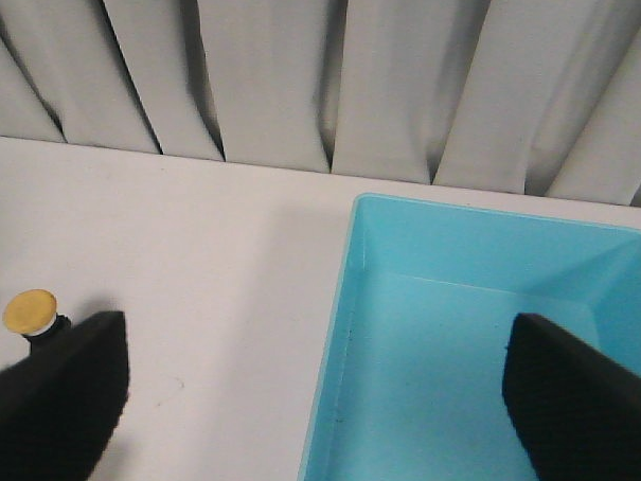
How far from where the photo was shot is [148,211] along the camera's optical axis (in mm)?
562

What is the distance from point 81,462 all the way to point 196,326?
0.385 meters

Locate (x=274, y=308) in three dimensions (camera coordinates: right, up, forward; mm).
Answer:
(-42, -64, 485)

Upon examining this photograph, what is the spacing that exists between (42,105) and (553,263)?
0.563 m

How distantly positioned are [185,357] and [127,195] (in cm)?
21.6

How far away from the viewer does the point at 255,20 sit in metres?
0.435

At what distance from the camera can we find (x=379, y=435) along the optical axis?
410 mm

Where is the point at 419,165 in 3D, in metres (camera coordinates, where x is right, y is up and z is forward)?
(0.108, 0.082, 0.566)

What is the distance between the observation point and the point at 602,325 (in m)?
0.454

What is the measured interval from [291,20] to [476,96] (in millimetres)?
176

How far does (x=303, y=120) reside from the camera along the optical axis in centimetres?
52.7

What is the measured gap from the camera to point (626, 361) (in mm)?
410

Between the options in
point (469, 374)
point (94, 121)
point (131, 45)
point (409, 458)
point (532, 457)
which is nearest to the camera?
point (532, 457)

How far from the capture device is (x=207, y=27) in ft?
1.475

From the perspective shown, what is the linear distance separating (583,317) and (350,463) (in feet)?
0.810

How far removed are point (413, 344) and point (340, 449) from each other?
110 mm

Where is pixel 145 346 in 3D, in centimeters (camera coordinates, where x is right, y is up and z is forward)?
(-15.4, -9.3, 46.3)

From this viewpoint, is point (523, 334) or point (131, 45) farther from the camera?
point (131, 45)

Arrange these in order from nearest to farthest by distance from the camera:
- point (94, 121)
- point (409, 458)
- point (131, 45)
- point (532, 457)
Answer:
point (532, 457) < point (409, 458) < point (131, 45) < point (94, 121)

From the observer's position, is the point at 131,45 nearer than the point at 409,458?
No

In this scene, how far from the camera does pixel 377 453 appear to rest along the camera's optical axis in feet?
1.315

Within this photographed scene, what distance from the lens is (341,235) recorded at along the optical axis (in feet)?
1.768
